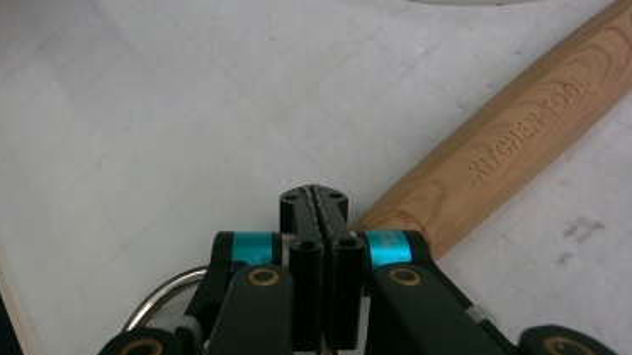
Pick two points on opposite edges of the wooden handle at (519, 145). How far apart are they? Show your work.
Physical size ≈ 2.3 cm
Endpoints: (486, 106), (540, 168)
Size in pixels = √((540 − 486)² + (168 − 106)²) = 82 px
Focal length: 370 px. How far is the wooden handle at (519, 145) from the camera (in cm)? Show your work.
Depth = focal length × physical size ÷ size in pixels = 370 × 2.3 ÷ 82 = 10.4 cm
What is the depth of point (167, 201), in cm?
14.0
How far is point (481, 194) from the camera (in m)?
0.100
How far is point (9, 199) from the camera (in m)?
0.163
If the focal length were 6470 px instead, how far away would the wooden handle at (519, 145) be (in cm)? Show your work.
Depth = focal length × physical size ÷ size in pixels = 6470 × 2.3 ÷ 82 = 181.5 cm
